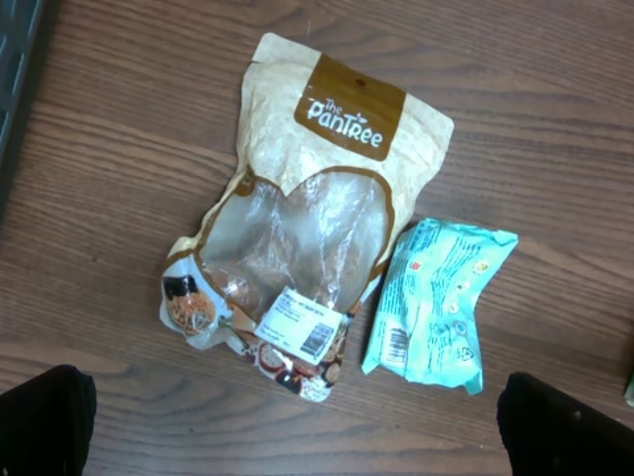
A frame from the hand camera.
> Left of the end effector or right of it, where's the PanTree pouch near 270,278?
Left.
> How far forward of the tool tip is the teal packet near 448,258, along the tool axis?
0.182 metres.
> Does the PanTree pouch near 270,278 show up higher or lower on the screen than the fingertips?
Higher.
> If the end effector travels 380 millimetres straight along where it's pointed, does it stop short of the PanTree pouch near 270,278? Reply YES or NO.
NO.
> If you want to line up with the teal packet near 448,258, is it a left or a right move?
Right.
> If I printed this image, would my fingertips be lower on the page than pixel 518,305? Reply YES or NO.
YES.
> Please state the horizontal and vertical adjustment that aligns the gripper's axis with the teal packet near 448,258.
Right 0.104 metres / down 0.066 metres.
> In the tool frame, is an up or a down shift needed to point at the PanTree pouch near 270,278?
Down.
